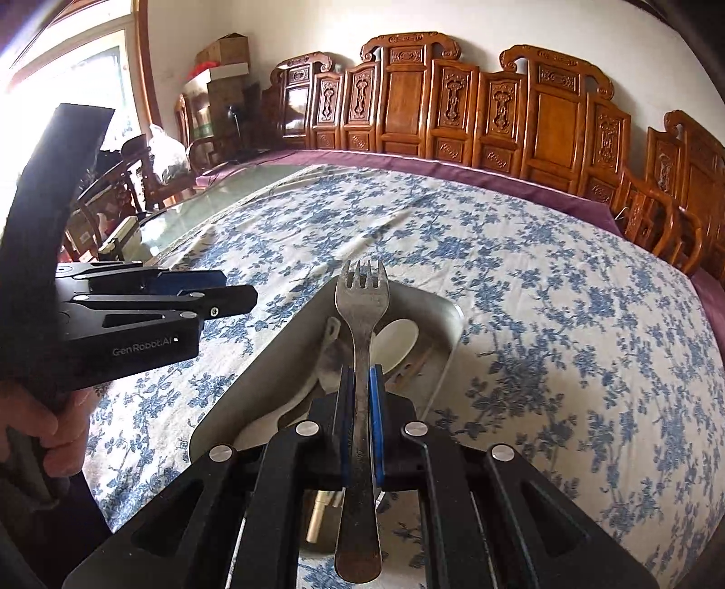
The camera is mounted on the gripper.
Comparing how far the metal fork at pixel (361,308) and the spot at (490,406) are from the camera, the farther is the spot at (490,406).
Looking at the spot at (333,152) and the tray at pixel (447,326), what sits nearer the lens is the tray at pixel (447,326).
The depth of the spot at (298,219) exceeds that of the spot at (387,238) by 7 cm.
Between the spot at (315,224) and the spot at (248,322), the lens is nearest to the spot at (248,322).
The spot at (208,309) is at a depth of 13 cm.
